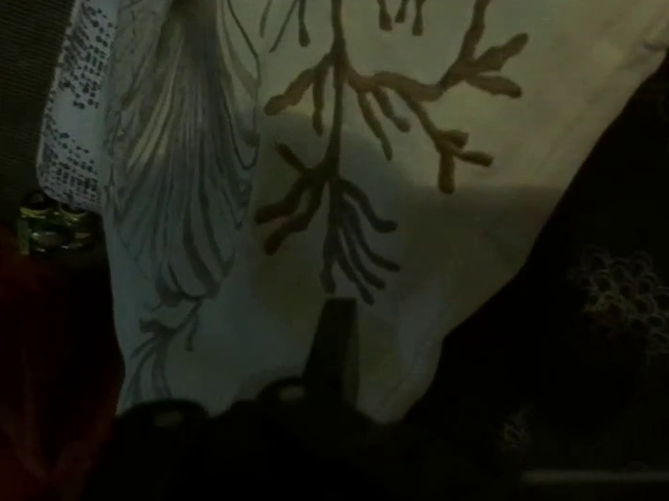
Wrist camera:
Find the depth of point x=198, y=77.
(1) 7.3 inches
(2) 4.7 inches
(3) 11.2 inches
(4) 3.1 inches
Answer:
(3)
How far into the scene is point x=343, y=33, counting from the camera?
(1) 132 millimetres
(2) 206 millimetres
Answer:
(2)
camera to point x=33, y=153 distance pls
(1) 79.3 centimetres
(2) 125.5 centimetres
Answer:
(1)
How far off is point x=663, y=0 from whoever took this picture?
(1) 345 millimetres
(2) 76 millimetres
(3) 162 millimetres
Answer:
(3)
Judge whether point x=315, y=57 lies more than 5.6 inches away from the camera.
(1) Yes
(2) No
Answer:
(1)
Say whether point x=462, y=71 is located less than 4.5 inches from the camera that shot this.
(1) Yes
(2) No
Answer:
(2)
